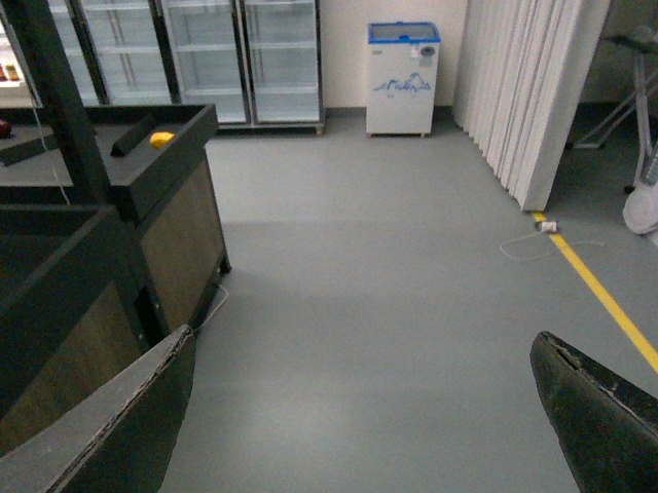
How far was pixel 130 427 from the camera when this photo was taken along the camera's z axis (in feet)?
0.236

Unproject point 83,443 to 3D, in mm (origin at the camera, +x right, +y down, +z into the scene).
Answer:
(-38, 30, 63)

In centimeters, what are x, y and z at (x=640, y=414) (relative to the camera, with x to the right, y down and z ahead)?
(5.4, 2.8, 7.0)

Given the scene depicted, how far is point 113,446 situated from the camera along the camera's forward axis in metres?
0.068

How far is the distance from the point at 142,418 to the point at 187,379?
18 mm

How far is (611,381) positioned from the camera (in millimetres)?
79

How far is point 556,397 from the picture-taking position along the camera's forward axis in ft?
0.293

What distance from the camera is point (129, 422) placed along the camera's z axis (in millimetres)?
71

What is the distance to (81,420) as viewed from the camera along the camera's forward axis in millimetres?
68

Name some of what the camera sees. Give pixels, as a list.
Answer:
- small yellow fruit (160,139)

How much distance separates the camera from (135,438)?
73 millimetres

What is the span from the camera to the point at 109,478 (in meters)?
0.068

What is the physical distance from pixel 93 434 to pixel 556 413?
0.300 ft
